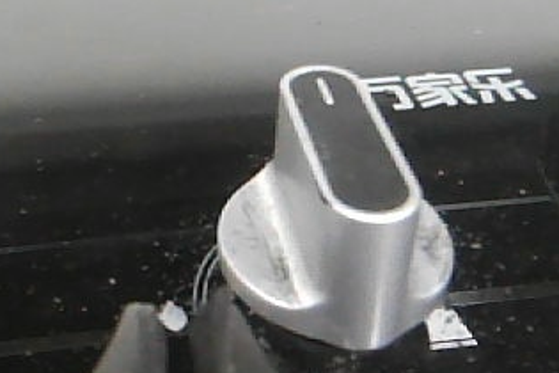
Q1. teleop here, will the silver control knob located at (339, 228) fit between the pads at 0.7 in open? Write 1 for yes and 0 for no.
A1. 0

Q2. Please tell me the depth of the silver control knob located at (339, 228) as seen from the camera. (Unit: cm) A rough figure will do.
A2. 13 cm.

